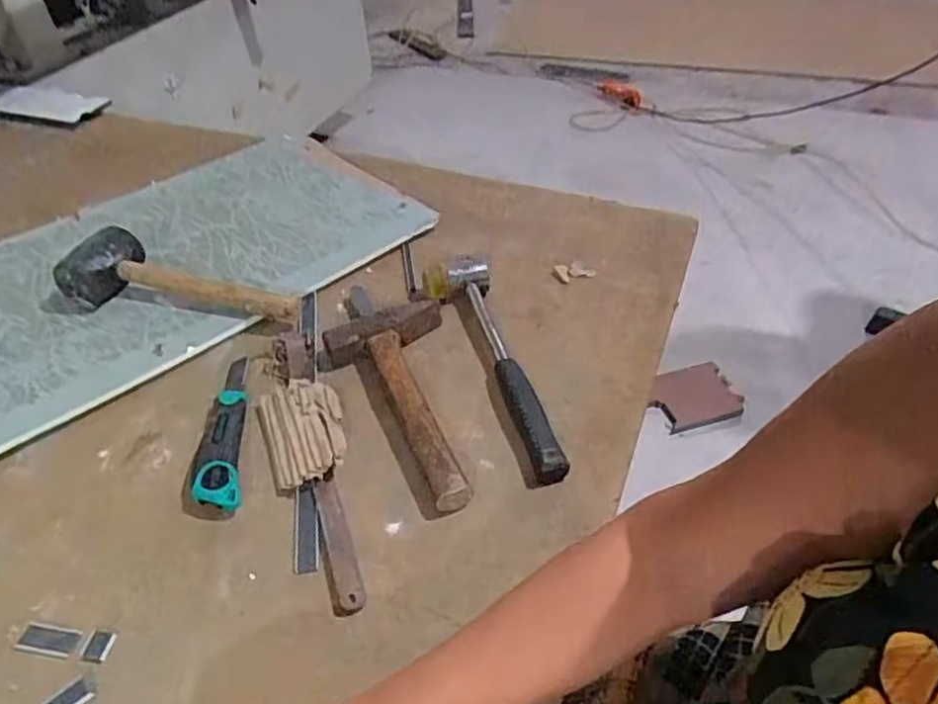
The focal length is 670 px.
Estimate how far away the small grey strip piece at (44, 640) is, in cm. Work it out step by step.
Opposite edges: (20, 635), (79, 646)
Real size across the view ≈ 4.2 cm
Size in the image = √((79 − 20)² + (646 − 635)²) = 60 px
Distance = focal length × real size / size in the image = 670 × 4.2 / 60 = 46.9 cm
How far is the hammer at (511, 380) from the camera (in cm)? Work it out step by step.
Opposite edges: (450, 260), (542, 486)
Real size across the view ≈ 24.6 cm
Size in the image = √((542 − 450)² + (486 − 260)²) = 244 px
Distance = focal length × real size / size in the image = 670 × 24.6 / 244 = 67.5 cm
